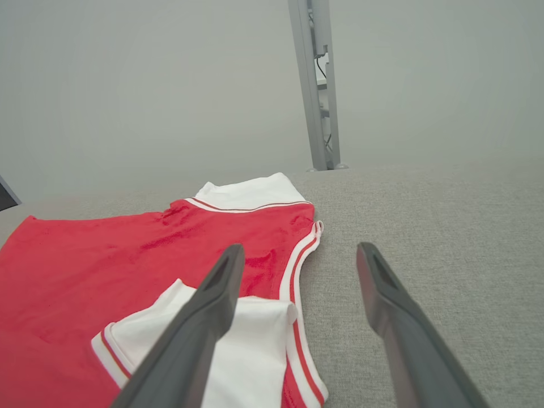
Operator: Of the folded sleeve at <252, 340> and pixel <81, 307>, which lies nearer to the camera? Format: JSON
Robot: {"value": "folded sleeve at <252, 340>"}
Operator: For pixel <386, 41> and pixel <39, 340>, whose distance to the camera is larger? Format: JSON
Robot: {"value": "pixel <386, 41>"}
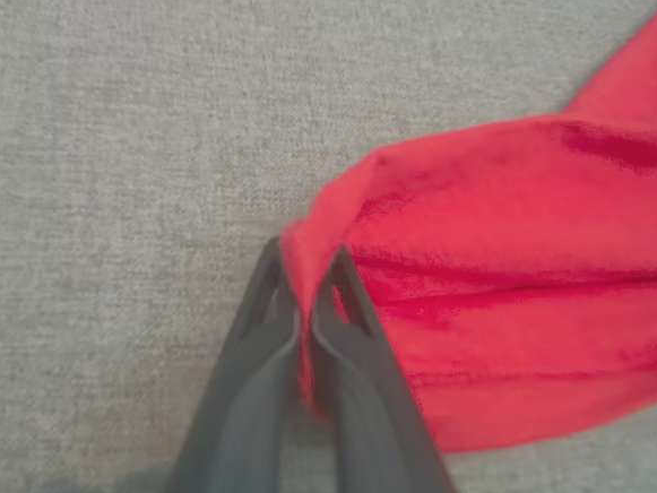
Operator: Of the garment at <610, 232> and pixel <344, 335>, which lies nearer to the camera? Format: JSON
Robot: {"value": "pixel <344, 335>"}
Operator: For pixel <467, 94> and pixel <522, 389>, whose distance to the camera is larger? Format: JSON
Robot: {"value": "pixel <467, 94>"}
